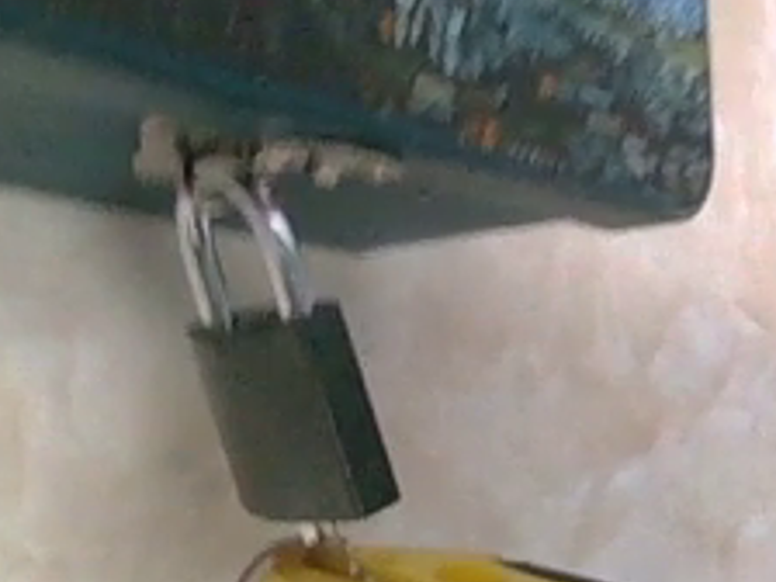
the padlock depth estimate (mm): 181
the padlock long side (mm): 48
